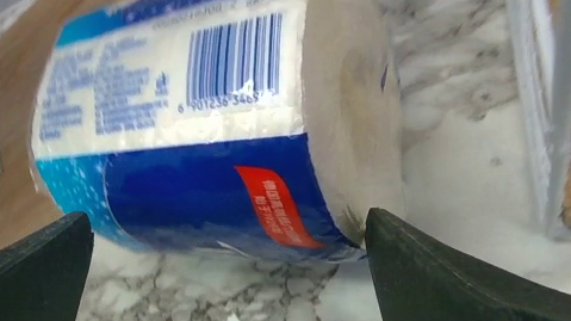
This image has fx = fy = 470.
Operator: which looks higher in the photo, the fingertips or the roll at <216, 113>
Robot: the roll at <216, 113>
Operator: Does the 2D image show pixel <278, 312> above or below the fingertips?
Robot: below
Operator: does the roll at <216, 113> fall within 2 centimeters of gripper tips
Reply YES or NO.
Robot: NO
